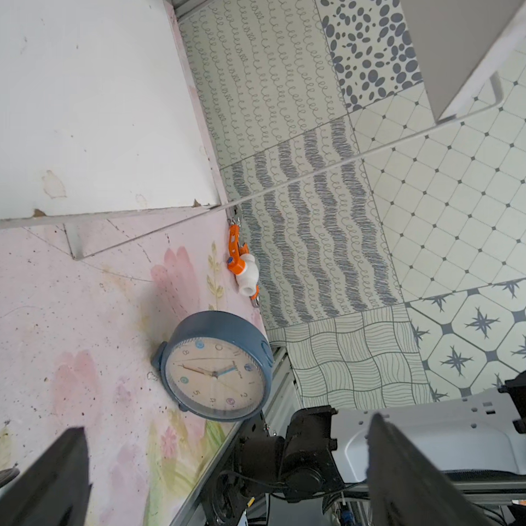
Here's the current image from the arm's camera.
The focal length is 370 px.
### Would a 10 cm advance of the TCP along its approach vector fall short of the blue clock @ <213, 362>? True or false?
true

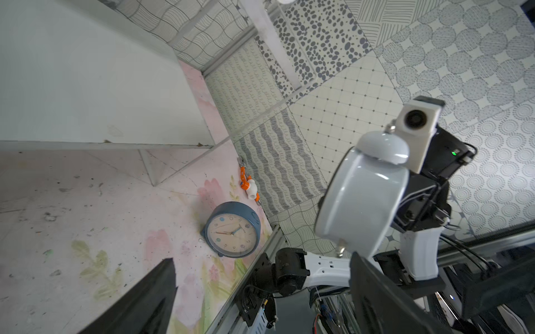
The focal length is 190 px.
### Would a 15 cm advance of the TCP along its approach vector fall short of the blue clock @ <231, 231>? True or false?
true

